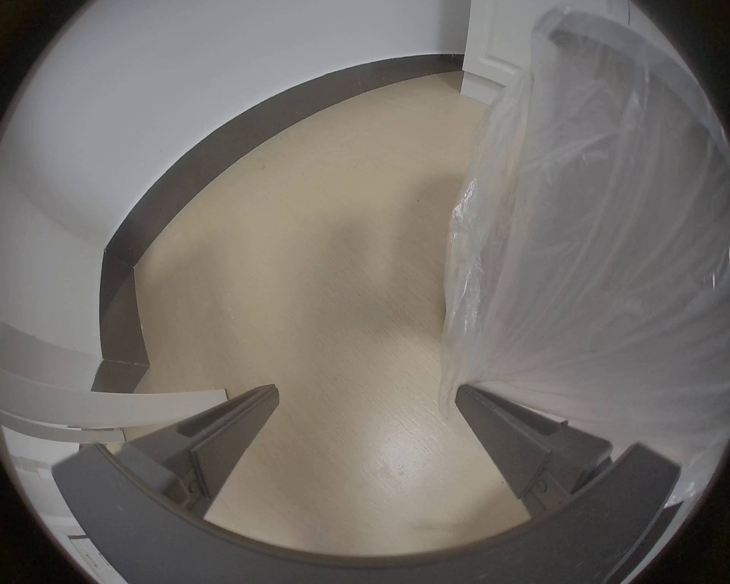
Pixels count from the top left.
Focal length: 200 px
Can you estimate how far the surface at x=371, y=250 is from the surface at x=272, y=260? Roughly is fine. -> about 14 centimeters
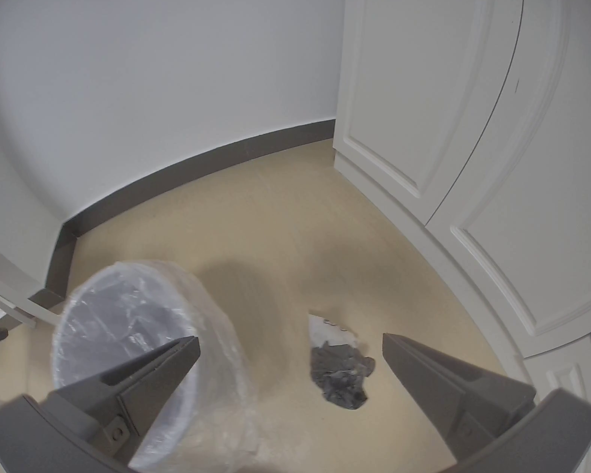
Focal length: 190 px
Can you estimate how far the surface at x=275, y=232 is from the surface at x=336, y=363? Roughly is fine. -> about 37 centimeters
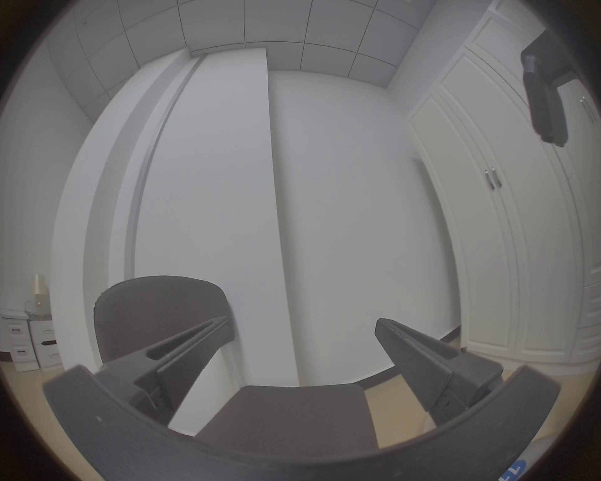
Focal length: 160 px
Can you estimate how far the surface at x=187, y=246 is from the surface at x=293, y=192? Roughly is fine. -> about 63 centimeters
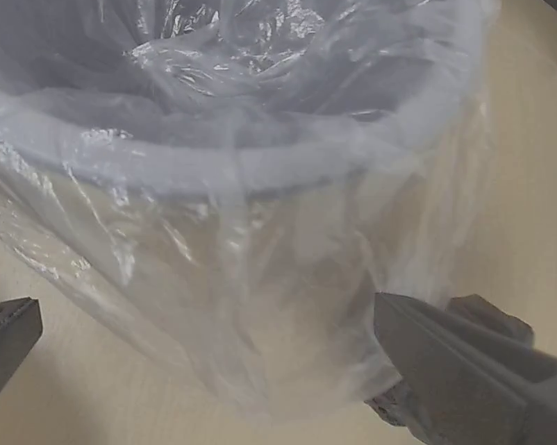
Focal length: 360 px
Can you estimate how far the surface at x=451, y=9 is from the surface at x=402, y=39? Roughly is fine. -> about 2 centimeters
